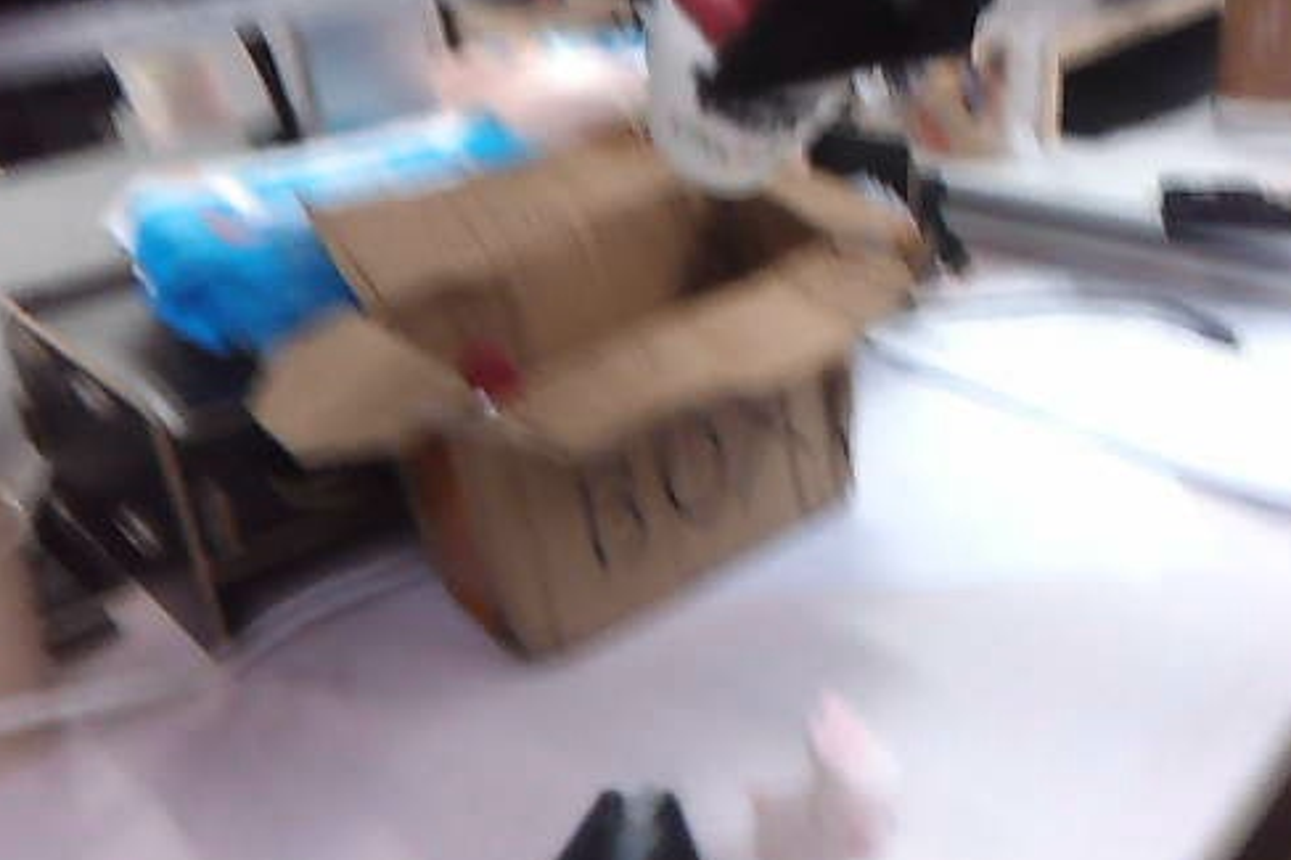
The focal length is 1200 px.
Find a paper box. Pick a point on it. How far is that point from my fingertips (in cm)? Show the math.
Where the fingertips would meet: pixel (643, 834), depth ≈ 9.5 cm
Paper box: pixel (660, 334), depth ≈ 45.9 cm
Ahead = object depth - fingertip depth = 45.9 - 9.5 = 36.4 cm
Right of the fingertips ≈ -2.9 cm
Down from the fingertips ≈ -4.5 cm
Distance = sqrt(ahead^2 + right^2 + down^2) = sqrt(36.4^2 + (-2.9)^2 + (-4.5)^2) = 36.8 cm
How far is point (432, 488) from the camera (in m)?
0.500
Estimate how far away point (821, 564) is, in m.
0.554
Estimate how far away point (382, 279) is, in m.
0.512
